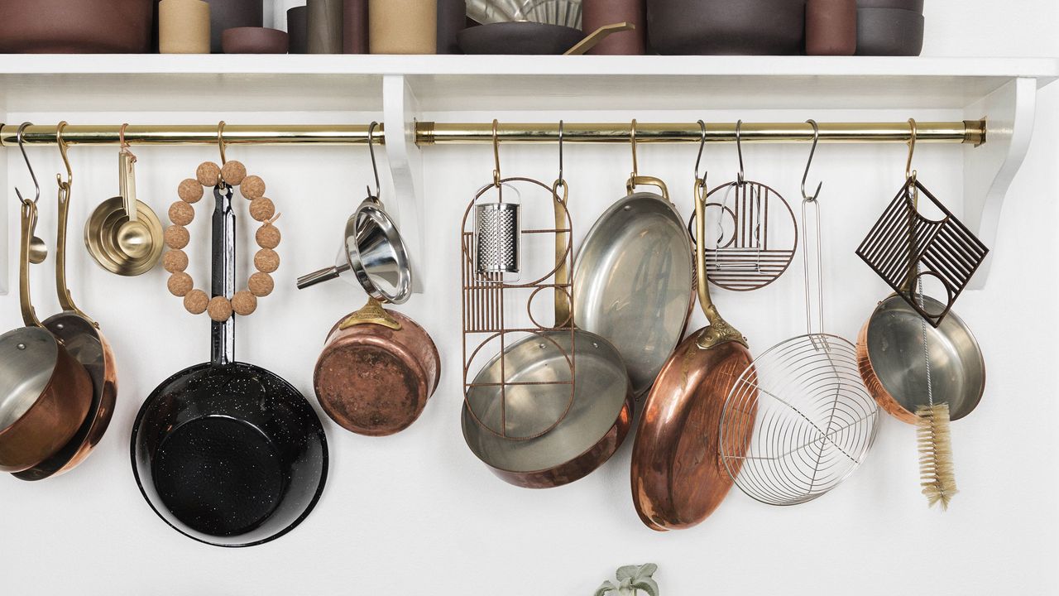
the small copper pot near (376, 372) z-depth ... 5 feet
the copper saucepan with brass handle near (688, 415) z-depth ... 5 feet
